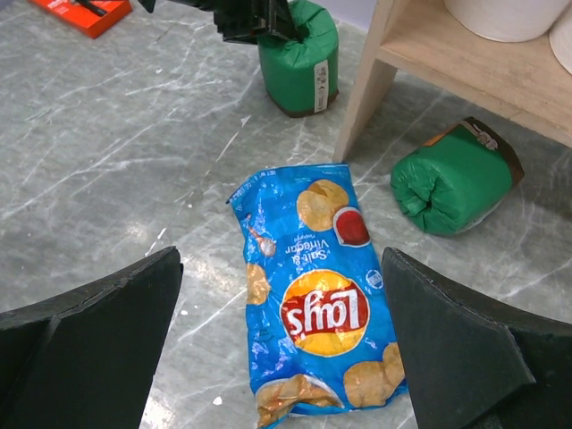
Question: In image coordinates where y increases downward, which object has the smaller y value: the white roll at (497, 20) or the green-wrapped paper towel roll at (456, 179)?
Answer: the white roll

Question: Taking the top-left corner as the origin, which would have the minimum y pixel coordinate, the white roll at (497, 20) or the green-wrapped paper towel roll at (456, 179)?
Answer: the white roll

